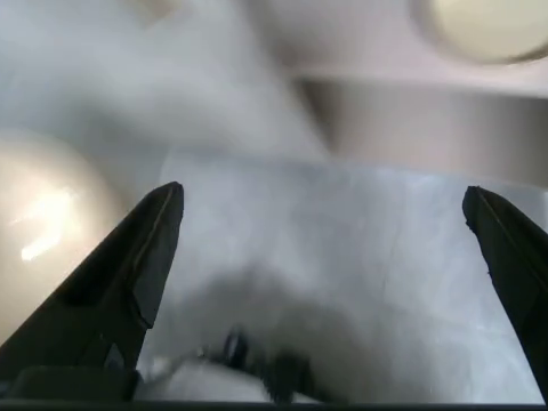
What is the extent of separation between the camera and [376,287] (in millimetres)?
721

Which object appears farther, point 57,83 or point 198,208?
point 198,208

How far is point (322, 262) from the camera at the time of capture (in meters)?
0.768

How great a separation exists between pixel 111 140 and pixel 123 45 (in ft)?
1.270

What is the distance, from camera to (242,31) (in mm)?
337

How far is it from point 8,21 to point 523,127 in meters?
0.714

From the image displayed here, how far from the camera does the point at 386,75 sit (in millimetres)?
363

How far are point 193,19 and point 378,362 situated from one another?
641 mm

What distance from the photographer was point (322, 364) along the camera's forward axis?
725 millimetres

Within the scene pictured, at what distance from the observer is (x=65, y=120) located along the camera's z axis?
0.663 metres

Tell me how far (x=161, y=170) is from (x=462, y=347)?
0.748m

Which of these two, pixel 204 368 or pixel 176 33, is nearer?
pixel 176 33

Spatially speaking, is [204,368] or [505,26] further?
[204,368]

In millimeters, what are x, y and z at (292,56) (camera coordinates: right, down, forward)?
(21, -161, 402)

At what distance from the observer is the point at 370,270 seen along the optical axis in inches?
28.79

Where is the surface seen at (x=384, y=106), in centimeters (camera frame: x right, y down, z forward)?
(20.2, -18.0, 66.8)

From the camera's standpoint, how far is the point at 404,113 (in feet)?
2.139
